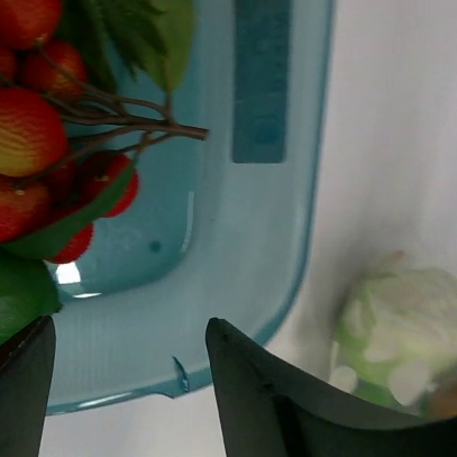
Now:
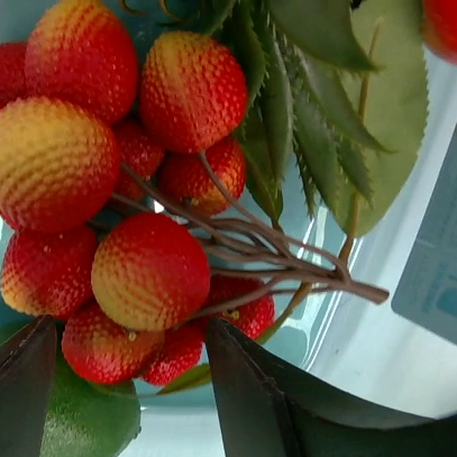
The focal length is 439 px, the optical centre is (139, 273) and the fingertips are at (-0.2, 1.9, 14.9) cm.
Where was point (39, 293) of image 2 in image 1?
out of view
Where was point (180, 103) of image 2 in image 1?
out of view
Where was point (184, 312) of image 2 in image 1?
[47, 151]
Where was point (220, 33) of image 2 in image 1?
out of view
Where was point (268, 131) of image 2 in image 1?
[89, 27]
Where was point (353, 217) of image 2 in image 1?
[165, 77]
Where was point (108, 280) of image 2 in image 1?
out of view
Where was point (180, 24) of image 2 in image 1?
out of view
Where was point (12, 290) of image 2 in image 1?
out of view
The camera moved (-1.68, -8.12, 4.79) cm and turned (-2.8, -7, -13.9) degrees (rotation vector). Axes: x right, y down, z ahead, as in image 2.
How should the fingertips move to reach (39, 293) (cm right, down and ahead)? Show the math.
Match in image 1: out of view, so can't triangulate
Depth ≈ 14.4 cm
Right of the camera = (x - centre x) × depth / focal length = (39 - 139) × 14.4 / 439 = -3.3 cm
Down from the camera = (y - centre y) × depth / focal length = (293 - 273) × 14.4 / 439 = 0.7 cm
From the fingertips = (right, down, depth) - fingertips = (-3.3, 0.7, 14.4) - (-0.2, 1.9, 14.9) = (-3.1, -1.2, -0.5) cm
Between the fingers? maybe
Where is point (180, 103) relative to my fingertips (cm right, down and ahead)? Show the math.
Match in image 1: out of view, so can't triangulate
Depth ≈ 13.4 cm
Right of the camera = (x - centre x) × depth / focal length = (180 - 139) × 13.4 / 439 = 1.3 cm
Down from the camera = (y - centre y) × depth / focal length = (103 - 273) × 13.4 / 439 = -5.2 cm
From the fingertips = (right, down, depth) - fingertips = (1.3, -5.2, 13.4) - (-0.2, 1.9, 14.9) = (1.5, -7.1, -1.5) cm
Between the fingers? no
